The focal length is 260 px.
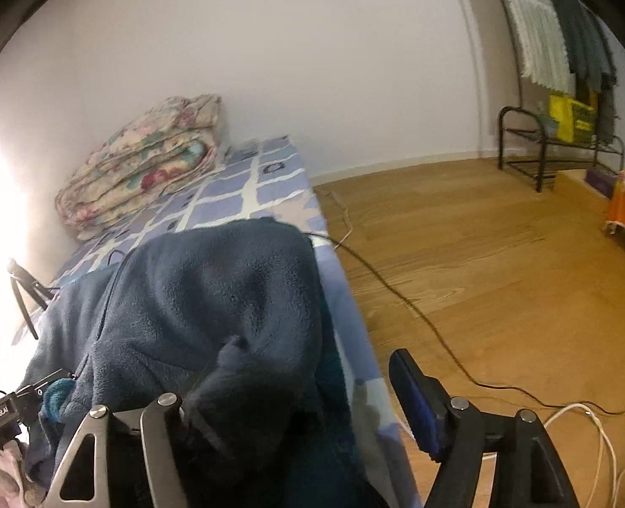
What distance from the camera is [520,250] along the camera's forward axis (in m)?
0.649

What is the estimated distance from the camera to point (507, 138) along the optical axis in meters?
1.210

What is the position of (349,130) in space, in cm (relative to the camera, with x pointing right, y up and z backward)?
(19.3, 65.1, -124.9)

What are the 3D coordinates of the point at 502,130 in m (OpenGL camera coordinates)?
(1.110, 0.755, -1.095)

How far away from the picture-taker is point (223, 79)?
3.332ft

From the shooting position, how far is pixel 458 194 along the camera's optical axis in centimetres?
100.8

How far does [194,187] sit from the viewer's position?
0.687 meters

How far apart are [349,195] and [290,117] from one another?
50.2cm

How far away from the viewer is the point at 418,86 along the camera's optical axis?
44.67 inches

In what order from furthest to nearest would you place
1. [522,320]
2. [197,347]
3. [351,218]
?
[351,218], [522,320], [197,347]

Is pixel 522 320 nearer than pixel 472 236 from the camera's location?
Yes

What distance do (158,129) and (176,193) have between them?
0.706ft

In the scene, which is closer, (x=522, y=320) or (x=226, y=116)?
(x=522, y=320)

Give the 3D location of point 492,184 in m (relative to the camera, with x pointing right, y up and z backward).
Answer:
(0.892, 0.364, -1.035)

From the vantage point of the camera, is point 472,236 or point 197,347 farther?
point 472,236

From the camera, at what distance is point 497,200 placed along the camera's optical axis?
2.985 feet

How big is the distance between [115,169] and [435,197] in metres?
1.242

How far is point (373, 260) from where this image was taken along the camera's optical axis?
0.773 m

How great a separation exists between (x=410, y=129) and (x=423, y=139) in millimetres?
107

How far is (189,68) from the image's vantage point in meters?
0.955

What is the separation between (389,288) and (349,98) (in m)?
1.015

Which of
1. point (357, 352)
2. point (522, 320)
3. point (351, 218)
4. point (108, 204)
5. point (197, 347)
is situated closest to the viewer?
point (197, 347)

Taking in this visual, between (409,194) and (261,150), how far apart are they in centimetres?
65.2
